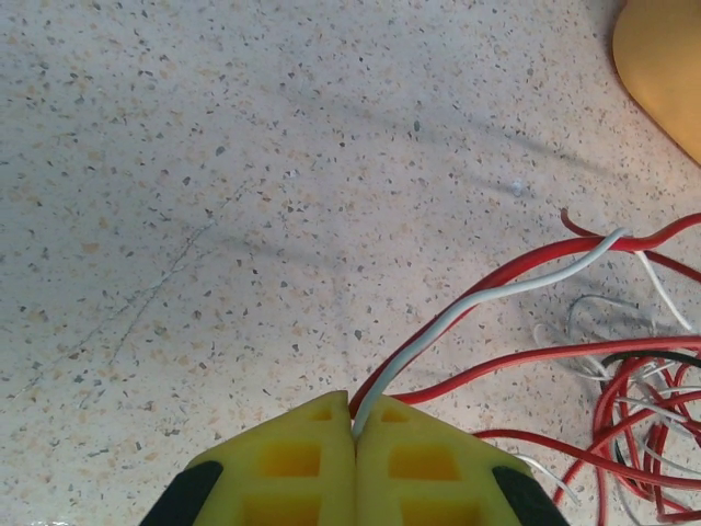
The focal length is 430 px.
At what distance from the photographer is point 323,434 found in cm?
7.2

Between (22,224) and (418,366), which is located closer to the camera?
(22,224)

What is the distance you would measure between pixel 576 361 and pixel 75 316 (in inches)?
9.06

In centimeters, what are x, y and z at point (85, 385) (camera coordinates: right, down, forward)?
(-9.4, 4.3, 14.9)

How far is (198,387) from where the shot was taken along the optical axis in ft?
0.529

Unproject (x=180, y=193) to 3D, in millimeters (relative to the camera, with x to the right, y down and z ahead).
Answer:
(-68, -27, 169)

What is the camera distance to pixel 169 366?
159mm

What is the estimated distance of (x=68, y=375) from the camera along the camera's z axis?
148 mm

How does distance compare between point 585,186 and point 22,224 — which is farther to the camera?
point 585,186

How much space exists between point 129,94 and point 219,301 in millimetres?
89

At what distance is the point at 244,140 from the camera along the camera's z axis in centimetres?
18.0

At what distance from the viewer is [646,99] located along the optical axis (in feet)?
0.822

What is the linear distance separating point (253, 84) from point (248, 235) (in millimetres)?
67

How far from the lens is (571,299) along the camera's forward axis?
0.225m

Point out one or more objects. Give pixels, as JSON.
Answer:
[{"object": "white cable", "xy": [479, 295]}]

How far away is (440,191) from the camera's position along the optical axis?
0.208 meters

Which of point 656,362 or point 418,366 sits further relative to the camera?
point 656,362

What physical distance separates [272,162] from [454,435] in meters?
0.142
